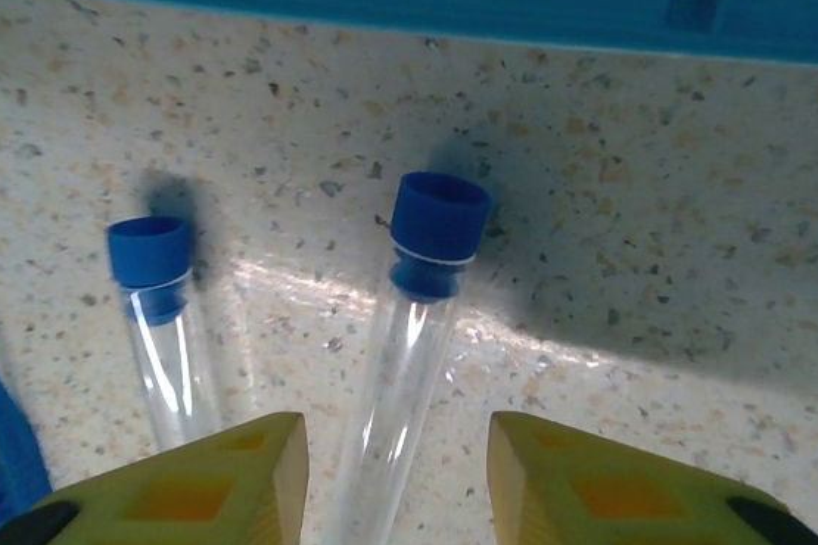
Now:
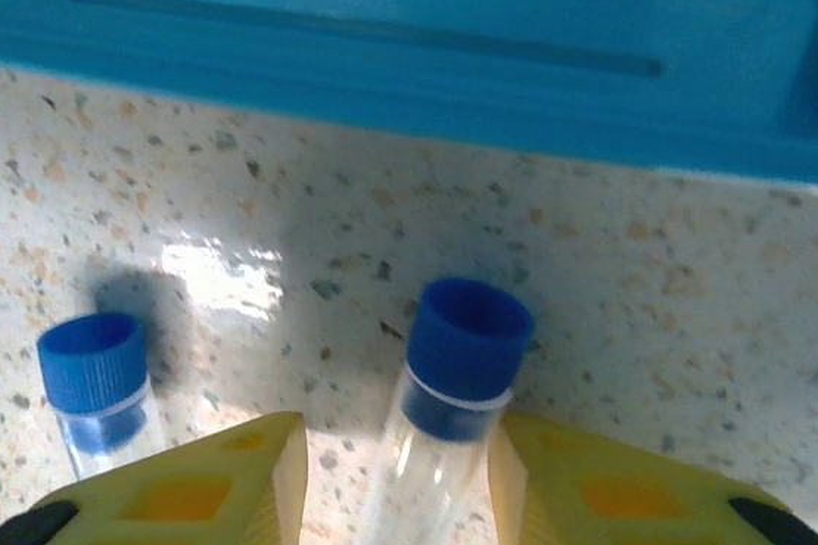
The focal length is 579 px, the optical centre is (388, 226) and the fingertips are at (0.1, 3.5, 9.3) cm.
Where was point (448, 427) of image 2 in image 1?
[426, 283]
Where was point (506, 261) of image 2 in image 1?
[472, 158]
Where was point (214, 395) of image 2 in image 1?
[242, 287]
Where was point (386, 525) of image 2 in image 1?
[379, 398]
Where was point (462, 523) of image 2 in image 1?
[446, 399]
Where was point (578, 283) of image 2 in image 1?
[531, 174]
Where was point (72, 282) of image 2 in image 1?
[132, 191]
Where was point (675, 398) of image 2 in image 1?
[617, 275]
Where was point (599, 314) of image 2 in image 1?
[549, 201]
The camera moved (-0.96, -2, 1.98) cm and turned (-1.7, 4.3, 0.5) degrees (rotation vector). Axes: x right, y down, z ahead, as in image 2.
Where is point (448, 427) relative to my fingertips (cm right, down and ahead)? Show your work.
In image 1: (426, 283)
Lens distortion: small
With the camera's turn undone = (426, 283) rotated by (1.7, -4.3, -0.5) degrees = (383, 265)
Parallax in y = 265 - 427 = -162 px
Pixels from centre = 265 - 226 = 39 px
Depth = (focal length * move down - pixels from centre * move ahead) / parallax = (579 * (-2) - 39 * 1.98) / (-162) = (-1158 - 77.22) / (-162) = -1235.22 / (-162) = 7.6 cm
Right of the camera = (x - centre x) * depth / focal length = (448 - 388) * 7.6 / 579 = 0.8 cm
Down from the camera = (y - centre y) * depth / focal length = (427 - 226) * 7.6 / 579 = 2.6 cm
From the fingertips = (right, down, depth) - fingertips = (0.8, 2.6, 7.6) - (0.1, 3.5, 9.3) = (0.7, -0.9, -1.7) cm
Would the fingertips close on that exact spot? maybe
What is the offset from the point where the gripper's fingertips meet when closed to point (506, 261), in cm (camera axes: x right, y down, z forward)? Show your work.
In image 1: (472, 158)
Lens distortion: small
With the camera's turn undone = (472, 158) rotated by (1.7, -4.3, -0.5) degrees = (428, 141)
Parallax in y = 141 - 261 = -120 px
Pixels from centre = 141 - 226 = -85 px
Depth = (focal length * move down - pixels from centre * move ahead) / parallax = (579 * (-2) - (-85) * 1.98) / (-120) = (-1158 - (-168.3)) / (-120) = -989.7 / (-120) = 8.2 cm
Right of the camera = (x - centre x) * depth / focal length = (506 - 388) * 8.2 / 579 = 1.7 cm
Down from the camera = (y - centre y) * depth / focal length = (261 - 226) * 8.2 / 579 = 0.5 cm
From the fingertips = (right, down, depth) - fingertips = (1.7, 0.5, 8.2) - (0.1, 3.5, 9.3) = (1.6, -3.0, -1.1) cm
Would the fingertips close on that exact spot? no
